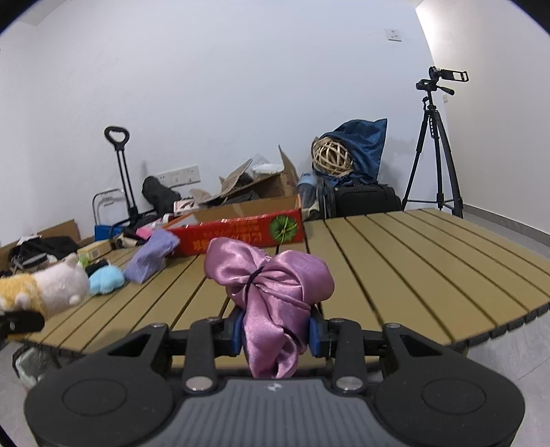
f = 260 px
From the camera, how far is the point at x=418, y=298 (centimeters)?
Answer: 26.0 cm.
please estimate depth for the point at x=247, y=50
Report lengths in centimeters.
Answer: 105.1 cm.
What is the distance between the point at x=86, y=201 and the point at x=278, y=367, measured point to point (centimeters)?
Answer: 176.0 cm.
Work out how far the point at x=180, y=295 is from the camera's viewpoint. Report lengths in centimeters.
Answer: 36.9 cm.
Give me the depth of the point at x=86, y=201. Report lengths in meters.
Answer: 1.308 m.
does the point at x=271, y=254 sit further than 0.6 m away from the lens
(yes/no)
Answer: No.
